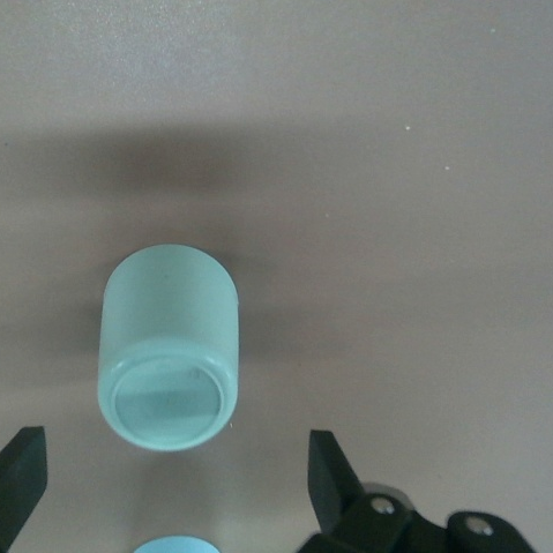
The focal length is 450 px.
| range to the cup at pixel (x=171, y=346) from gripper tips | 34 mm |
